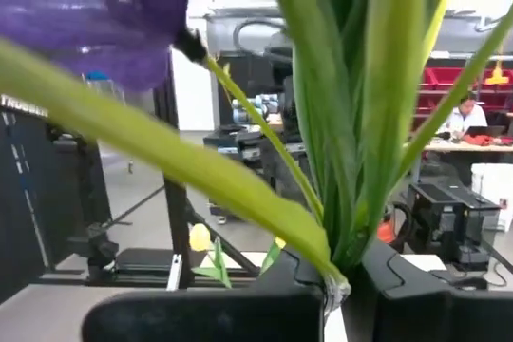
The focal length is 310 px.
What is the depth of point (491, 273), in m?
2.317
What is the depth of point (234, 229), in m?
2.971
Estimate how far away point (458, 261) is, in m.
2.322
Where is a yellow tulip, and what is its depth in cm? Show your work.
Position in the image: (199, 233)
Opposite edges: (199, 223), (199, 251)
Apparent size = 251 - 223 = 28 px
Real size ~ 4.6 cm
Depth = focal length * real size / apparent size = 310 * 4.6 / 28 = 50.9 cm
